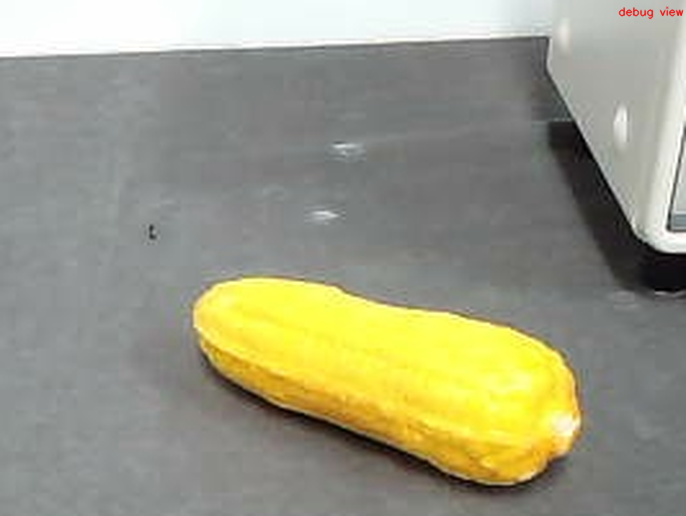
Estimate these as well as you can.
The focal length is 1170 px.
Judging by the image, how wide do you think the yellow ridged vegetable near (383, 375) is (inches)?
I'd put it at 1.6 inches.
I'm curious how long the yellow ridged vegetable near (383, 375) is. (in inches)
5.1 inches end to end.
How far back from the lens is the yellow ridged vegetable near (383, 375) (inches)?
The depth is 13.6 inches.
